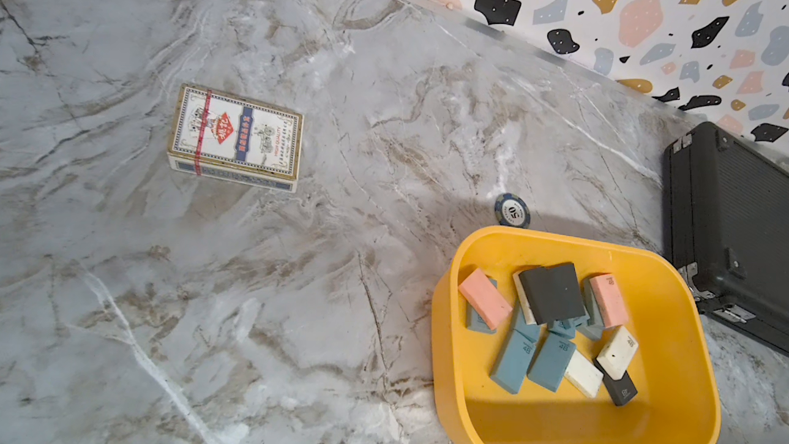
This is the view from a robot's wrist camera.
Between the printed card pack and the small round chip, the one that lies farther from the camera is the small round chip.
Width-wise, the printed card pack comes in at 6 cm.
The Euclidean distance from the small round chip at (510, 209) to the printed card pack at (236, 135) measures 25 cm.
The range from the camera to the black latched case is 45 cm.
